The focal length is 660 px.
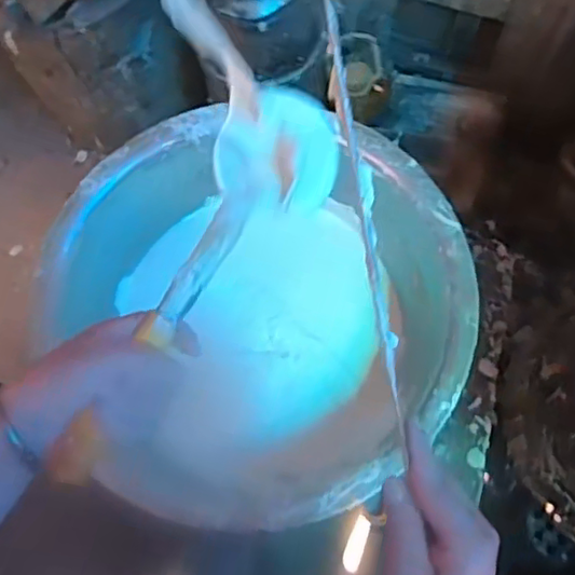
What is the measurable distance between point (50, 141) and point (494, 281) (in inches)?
41.87

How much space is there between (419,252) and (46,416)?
1.844ft

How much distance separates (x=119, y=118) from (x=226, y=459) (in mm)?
776

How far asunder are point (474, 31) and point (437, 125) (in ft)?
0.657

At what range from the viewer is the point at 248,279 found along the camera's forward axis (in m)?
0.895

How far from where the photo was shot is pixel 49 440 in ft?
1.293

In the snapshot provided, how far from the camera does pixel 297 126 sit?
544 mm

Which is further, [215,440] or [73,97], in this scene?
[73,97]

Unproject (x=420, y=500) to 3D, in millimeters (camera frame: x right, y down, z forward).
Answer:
(76, 123, 382)

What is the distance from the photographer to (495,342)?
2.966 feet

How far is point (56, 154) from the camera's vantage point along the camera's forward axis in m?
1.516

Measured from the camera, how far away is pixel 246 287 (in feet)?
2.939

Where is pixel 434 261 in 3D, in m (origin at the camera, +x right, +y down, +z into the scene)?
(0.175, -0.031, 0.802)

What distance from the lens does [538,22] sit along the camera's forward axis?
1.278 meters

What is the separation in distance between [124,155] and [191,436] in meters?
0.378

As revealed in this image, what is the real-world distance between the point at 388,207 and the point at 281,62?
393mm

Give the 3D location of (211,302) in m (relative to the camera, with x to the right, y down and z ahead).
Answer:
(-0.103, 0.021, 0.898)

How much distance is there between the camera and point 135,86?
128.2cm

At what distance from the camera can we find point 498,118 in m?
1.417

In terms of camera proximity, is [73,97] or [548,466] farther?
[73,97]
